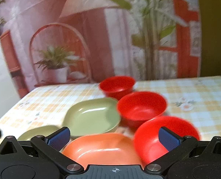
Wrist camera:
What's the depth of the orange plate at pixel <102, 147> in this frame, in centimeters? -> 26.8 cm
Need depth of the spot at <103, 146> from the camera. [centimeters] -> 27.0 cm
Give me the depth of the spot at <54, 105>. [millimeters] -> 481 mm
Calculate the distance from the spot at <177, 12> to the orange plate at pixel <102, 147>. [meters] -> 0.546 m
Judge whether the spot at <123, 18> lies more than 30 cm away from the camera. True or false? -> true
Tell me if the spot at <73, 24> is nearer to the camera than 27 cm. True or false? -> false
